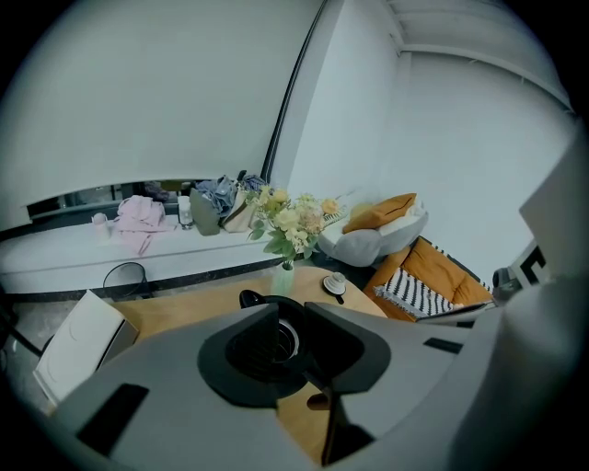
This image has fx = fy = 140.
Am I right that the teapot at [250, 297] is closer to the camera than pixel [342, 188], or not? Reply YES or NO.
YES.
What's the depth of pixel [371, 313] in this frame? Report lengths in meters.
0.403 m.
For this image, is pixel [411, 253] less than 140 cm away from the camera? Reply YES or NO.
YES.
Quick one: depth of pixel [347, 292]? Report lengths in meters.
0.473 m.
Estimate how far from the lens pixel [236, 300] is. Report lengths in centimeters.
34.2 cm.
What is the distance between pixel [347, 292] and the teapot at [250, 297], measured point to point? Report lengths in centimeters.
42.1 cm.
